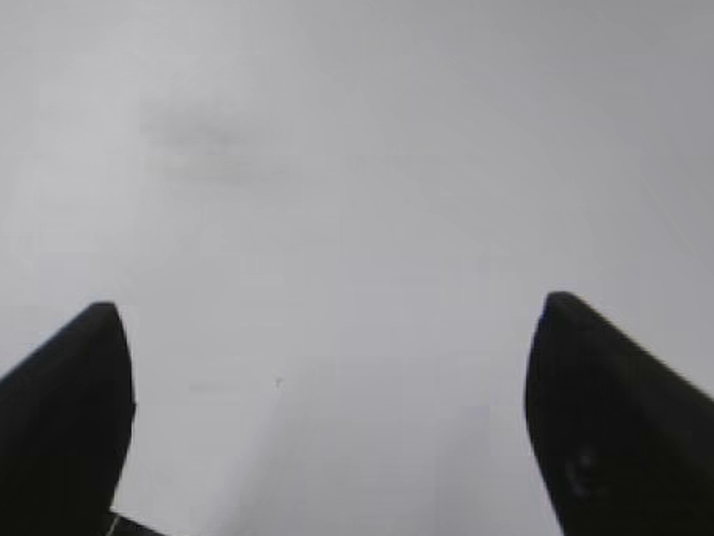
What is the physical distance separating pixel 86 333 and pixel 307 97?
20.9 centimetres

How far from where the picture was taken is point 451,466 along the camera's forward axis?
304 mm

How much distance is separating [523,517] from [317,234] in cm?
13.5

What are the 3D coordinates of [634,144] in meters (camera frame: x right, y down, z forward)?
(0.115, -0.051, 0.319)

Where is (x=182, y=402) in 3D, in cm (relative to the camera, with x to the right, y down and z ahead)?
(-6.5, 4.9, 29.0)

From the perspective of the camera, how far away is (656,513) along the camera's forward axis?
0.276 feet

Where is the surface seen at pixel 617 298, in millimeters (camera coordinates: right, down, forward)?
(105, 12, 315)

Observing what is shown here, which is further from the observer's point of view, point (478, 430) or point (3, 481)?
point (478, 430)

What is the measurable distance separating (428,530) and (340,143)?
15.1cm

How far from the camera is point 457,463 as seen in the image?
0.304m

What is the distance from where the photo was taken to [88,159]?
0.939 feet

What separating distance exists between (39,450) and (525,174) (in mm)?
253

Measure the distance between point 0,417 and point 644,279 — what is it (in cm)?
27.9

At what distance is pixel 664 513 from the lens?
82mm

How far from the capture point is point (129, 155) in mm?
288

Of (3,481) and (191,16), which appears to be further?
(191,16)

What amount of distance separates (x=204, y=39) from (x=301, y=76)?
0.132 ft

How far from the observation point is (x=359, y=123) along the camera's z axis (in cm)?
30.2

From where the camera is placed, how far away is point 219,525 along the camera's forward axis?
29.1 centimetres

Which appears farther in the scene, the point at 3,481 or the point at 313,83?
the point at 313,83

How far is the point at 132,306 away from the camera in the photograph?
0.943ft
